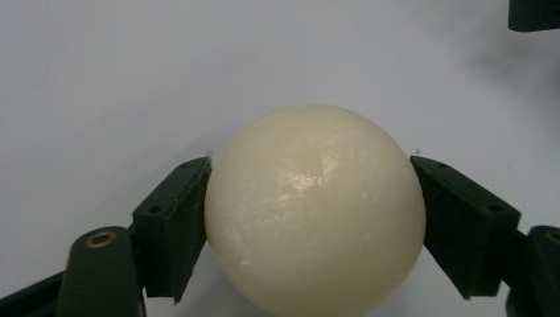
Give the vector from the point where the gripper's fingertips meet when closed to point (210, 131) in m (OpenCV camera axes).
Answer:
(-0.045, -0.021, 0.032)

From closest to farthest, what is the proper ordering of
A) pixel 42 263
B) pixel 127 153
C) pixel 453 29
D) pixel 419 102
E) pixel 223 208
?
pixel 223 208
pixel 42 263
pixel 127 153
pixel 419 102
pixel 453 29

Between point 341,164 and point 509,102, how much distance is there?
0.497ft

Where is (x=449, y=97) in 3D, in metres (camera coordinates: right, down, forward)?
(0.098, -0.036, 0.164)

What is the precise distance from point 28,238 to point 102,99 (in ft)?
0.236

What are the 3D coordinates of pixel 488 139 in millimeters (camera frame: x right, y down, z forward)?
(113, -11, 154)

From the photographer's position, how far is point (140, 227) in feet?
0.214

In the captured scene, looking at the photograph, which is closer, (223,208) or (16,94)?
(223,208)

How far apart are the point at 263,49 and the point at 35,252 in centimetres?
14.8

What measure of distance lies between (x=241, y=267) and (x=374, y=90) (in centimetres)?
12.9

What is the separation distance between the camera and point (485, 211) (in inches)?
2.60

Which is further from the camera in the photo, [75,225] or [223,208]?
[75,225]

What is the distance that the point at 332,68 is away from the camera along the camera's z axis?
16.8 centimetres

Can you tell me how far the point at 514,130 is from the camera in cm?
15.8

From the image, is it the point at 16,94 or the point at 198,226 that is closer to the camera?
the point at 198,226

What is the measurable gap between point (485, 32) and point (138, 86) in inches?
8.72

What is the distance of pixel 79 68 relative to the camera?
0.514ft

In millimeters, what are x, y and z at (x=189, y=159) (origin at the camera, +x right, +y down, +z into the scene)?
(-44, 0, 138)

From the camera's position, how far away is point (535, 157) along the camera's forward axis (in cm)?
15.1

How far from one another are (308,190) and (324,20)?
0.490 feet

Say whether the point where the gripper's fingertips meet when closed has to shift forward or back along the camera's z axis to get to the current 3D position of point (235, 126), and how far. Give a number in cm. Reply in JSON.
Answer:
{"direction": "forward", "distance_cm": 3.4}

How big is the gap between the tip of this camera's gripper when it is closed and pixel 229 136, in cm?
5.0

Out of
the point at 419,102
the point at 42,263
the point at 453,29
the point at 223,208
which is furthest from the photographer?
the point at 453,29

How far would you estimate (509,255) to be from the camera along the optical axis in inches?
2.63

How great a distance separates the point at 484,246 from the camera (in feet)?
0.218

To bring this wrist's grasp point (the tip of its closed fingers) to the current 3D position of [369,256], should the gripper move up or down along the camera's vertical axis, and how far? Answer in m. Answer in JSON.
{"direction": "down", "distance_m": 0.017}

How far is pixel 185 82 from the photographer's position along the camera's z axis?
0.157 m
